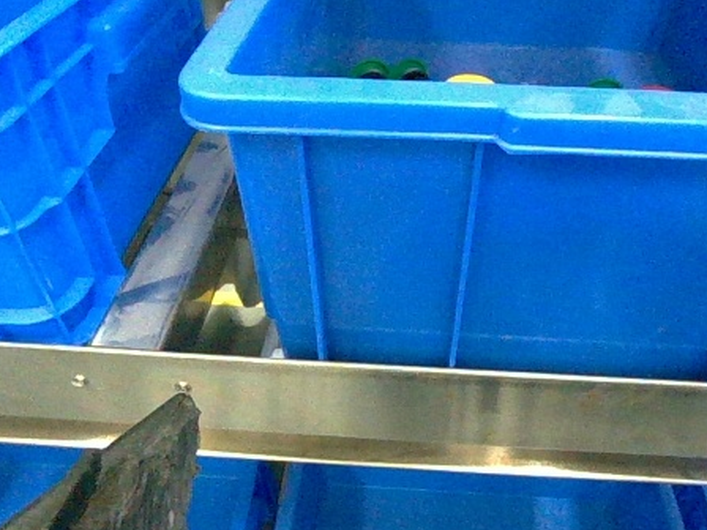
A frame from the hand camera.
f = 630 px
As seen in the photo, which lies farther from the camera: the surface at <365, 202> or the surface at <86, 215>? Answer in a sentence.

Seen from the camera, of the surface at <365, 202> and the surface at <86, 215> the further one is the surface at <86, 215>.

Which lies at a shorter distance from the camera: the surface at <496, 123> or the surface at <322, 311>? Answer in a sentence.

In the depth comparison of the surface at <496, 123> and the surface at <322, 311>, the closer one is the surface at <496, 123>.

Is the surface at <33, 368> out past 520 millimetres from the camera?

Nope.

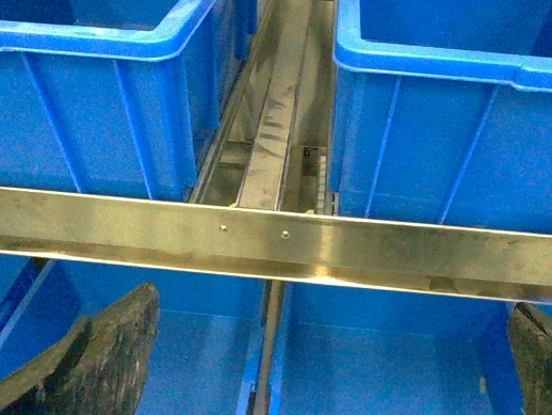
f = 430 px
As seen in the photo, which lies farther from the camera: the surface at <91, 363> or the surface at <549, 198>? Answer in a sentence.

Seen from the camera, of the surface at <91, 363> and the surface at <549, 198> the further one is the surface at <549, 198>.

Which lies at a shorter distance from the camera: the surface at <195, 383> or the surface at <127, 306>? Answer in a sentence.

In the depth comparison of the surface at <195, 383> and the surface at <127, 306>, the closer one is the surface at <127, 306>.

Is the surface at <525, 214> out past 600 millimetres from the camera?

Nope.

